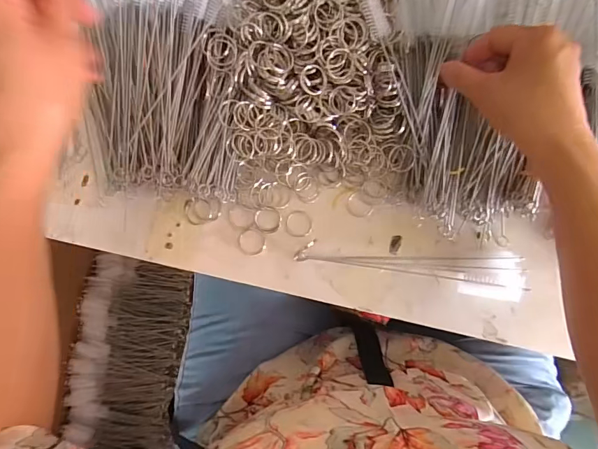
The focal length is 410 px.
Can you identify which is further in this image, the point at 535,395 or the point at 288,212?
the point at 535,395

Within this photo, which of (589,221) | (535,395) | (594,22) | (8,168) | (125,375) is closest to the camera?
(8,168)

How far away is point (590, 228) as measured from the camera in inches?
10.67

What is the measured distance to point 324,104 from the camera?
0.368m

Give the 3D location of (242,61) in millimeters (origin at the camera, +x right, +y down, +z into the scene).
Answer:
(-48, -138, 348)

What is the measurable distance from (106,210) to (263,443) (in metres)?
0.249

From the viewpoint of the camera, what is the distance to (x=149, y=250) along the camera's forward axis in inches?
14.69

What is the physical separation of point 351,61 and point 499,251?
8.70 inches

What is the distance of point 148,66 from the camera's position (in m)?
0.353

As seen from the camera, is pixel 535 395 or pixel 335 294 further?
pixel 535 395

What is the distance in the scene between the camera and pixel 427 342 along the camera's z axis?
16.82 inches

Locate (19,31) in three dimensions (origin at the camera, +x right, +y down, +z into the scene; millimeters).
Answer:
(-142, -98, 208)

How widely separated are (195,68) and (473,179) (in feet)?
0.871

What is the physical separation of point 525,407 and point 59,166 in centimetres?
48.8

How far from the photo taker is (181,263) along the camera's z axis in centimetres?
37.2

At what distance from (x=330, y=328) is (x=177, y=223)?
0.208 meters

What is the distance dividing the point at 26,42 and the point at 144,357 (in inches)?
31.79

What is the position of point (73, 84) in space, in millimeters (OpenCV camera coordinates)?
(-124, -77, 226)

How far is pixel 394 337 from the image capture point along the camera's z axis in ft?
1.397

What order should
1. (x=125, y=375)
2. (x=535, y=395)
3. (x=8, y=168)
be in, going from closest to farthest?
(x=8, y=168) < (x=535, y=395) < (x=125, y=375)

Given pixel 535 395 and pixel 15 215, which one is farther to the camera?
pixel 535 395

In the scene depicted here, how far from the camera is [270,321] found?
436 mm

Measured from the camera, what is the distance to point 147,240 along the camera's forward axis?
375mm
